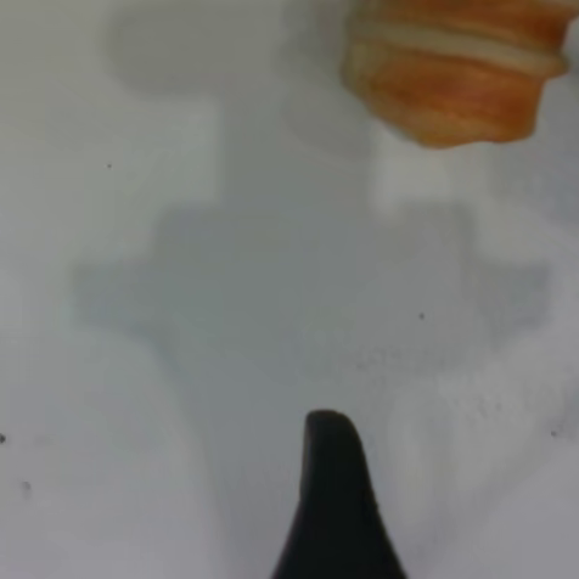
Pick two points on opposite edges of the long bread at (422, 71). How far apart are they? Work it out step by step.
Actual size ≈ 5.9 cm
Opposite edges: (341, 71), (565, 71)
Size in the image = 565 - 341 = 224 px
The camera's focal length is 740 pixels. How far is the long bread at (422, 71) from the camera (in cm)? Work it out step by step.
Depth = focal length * actual size / size in the image = 740 * 5.9 / 224 = 19.5 cm
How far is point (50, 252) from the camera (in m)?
0.256
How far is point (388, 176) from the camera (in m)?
0.241
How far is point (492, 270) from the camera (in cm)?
24.7
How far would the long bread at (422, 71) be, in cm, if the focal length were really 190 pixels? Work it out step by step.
Depth = focal length * actual size / size in the image = 190 * 5.9 / 224 = 5.0 cm
